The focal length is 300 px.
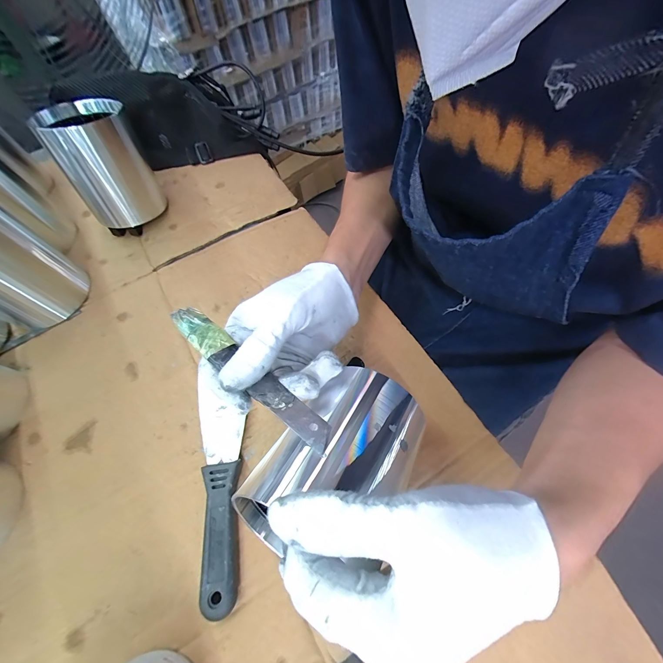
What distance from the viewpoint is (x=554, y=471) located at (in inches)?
6.77

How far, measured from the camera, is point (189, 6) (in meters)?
1.033

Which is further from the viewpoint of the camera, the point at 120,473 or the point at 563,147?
the point at 120,473

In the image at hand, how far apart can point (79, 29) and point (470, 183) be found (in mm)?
1021

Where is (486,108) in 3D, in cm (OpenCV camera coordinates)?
(11.3, -16.3, 22.0)

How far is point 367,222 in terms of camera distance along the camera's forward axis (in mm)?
308

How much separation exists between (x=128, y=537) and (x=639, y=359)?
41.4 cm

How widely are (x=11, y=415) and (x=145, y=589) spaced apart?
215 mm

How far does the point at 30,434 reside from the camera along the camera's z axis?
0.932 ft

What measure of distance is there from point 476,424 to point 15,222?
0.515m

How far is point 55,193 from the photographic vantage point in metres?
0.453

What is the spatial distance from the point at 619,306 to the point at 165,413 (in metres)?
0.392

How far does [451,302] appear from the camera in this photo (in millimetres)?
355

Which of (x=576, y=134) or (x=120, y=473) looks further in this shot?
(x=120, y=473)

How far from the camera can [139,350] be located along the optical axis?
1.041 ft

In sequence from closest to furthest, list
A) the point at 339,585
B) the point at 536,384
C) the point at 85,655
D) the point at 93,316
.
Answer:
the point at 339,585 → the point at 85,655 → the point at 93,316 → the point at 536,384

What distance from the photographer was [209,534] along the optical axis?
0.750 ft

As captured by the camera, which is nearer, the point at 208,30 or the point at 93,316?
the point at 93,316

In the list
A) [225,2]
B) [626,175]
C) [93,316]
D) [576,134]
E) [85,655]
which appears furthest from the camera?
[225,2]

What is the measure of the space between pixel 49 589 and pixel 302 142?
1825 millimetres

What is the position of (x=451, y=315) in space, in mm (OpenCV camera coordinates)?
(145, -19, 363)

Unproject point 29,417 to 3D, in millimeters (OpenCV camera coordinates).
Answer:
(-293, 84, 290)

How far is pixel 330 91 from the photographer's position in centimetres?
153.7
